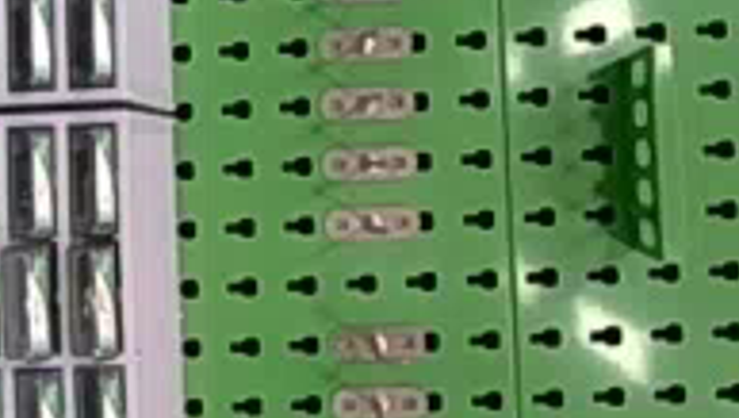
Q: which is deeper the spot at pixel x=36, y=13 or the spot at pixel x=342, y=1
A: The spot at pixel x=342, y=1.
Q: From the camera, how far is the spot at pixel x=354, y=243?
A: 699mm.
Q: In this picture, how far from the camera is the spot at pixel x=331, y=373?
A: 705mm.
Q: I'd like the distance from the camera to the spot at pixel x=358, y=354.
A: 703mm.
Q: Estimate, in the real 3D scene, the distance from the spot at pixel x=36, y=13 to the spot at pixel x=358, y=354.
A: 371mm.
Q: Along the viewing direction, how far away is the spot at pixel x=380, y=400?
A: 704mm.
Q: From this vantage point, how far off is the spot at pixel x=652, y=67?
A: 627mm.
